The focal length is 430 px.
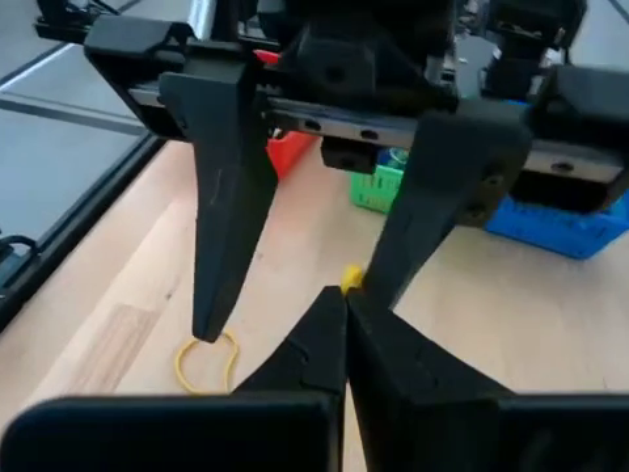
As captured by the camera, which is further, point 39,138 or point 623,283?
point 39,138

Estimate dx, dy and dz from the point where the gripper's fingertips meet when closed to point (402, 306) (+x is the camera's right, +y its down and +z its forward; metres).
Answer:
(0.056, 0.034, 0.206)

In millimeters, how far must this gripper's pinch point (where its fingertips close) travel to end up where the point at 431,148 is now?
48

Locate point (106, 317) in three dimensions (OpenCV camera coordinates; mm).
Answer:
(-144, 57, 291)

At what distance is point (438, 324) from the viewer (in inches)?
12.08

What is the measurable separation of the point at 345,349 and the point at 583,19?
50.9 centimetres

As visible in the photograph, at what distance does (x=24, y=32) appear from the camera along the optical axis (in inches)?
96.96

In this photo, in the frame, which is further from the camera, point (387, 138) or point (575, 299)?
point (575, 299)

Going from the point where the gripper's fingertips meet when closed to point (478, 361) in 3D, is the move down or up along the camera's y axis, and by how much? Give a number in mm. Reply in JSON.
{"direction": "down", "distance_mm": 67}

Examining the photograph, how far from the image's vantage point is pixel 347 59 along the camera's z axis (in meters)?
0.128

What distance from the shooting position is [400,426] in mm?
63

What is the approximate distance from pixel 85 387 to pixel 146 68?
206 millimetres

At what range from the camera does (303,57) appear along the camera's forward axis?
13.0 centimetres

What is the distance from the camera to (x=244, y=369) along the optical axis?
0.273 metres

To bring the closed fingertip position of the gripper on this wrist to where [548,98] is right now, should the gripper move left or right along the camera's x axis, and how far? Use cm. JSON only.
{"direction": "right", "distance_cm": 5.3}

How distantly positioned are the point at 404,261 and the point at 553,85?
0.196ft

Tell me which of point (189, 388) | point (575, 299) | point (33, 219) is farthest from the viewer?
point (33, 219)

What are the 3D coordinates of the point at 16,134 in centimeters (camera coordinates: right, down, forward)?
(-127.1, -43.3, 177.7)

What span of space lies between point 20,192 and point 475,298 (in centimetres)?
171.7

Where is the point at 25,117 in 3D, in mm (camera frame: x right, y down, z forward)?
(-1300, -534, 1876)

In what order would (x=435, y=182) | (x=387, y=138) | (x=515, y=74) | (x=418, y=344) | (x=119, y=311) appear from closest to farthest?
(x=418, y=344) < (x=435, y=182) < (x=387, y=138) < (x=119, y=311) < (x=515, y=74)

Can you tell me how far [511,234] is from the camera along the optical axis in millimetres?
365

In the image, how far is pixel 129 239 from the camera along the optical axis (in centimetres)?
34.3

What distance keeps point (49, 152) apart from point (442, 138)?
1969 millimetres

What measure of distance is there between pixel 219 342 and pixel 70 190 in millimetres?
1547

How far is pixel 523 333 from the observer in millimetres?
306

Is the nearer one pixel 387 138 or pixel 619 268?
pixel 387 138
